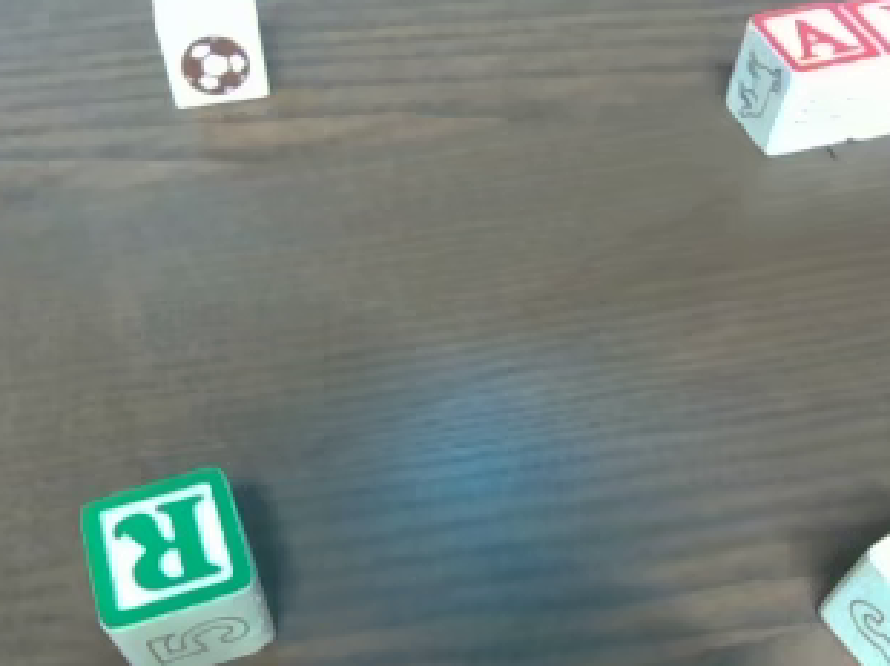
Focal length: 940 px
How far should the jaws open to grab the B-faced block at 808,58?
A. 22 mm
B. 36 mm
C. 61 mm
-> B
